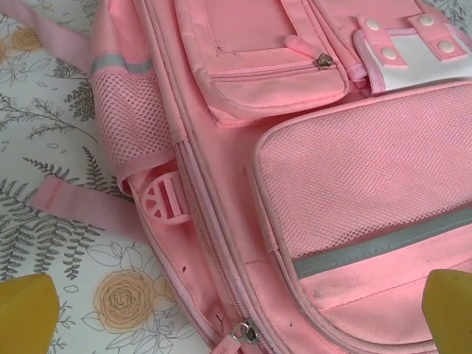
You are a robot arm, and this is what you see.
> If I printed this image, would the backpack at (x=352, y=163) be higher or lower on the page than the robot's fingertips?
higher
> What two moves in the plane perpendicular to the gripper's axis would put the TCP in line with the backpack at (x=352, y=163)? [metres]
right by 0.073 m, then down by 0.035 m
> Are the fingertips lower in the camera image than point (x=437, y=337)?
no
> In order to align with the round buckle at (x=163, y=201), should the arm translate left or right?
left
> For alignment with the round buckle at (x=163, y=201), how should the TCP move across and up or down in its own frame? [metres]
left by 0.045 m, then down by 0.055 m
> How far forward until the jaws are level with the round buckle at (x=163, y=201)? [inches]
approx. 4.9 in
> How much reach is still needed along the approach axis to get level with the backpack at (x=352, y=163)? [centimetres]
approx. 13.7 cm
